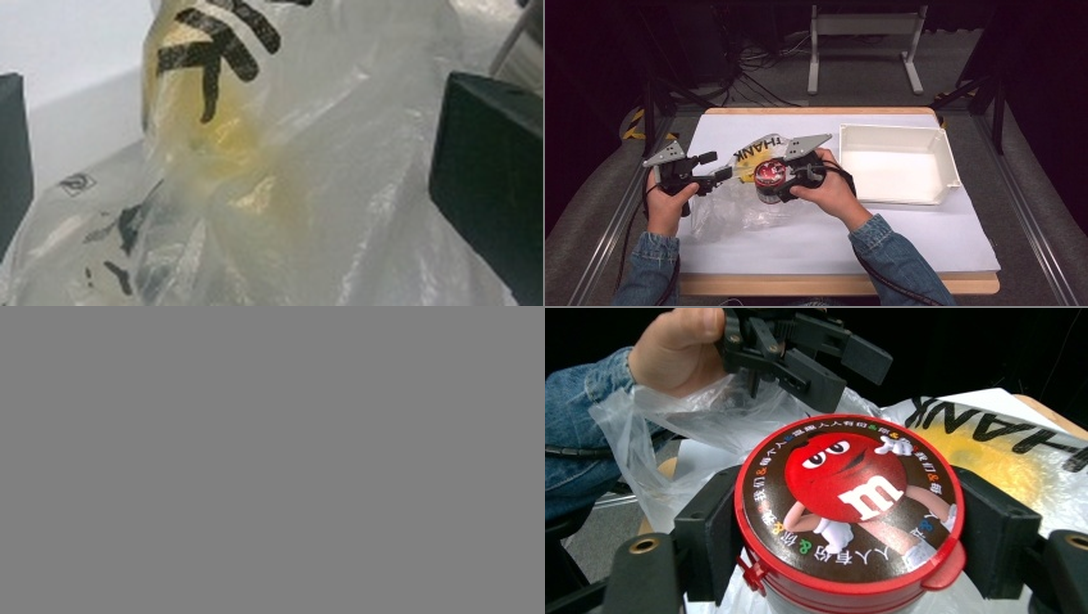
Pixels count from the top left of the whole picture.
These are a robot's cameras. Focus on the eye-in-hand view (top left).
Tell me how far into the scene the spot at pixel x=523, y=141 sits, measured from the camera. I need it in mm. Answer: about 88 millimeters
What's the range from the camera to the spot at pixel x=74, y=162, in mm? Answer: about 277 millimeters
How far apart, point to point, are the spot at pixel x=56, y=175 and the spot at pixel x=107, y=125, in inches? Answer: about 1.9 inches
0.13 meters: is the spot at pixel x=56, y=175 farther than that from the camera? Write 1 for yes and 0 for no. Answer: 1
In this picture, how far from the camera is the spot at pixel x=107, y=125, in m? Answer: about 0.304 meters
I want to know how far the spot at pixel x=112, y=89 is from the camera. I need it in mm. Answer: about 329 millimeters
